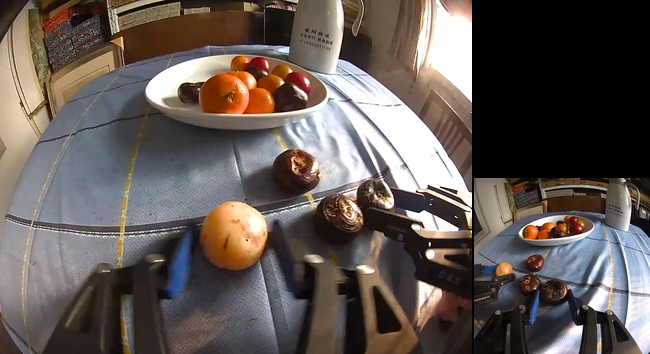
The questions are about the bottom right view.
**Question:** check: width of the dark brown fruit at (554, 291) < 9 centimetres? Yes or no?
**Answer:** Yes.

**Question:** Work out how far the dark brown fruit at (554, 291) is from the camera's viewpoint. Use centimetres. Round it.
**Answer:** 11 centimetres.

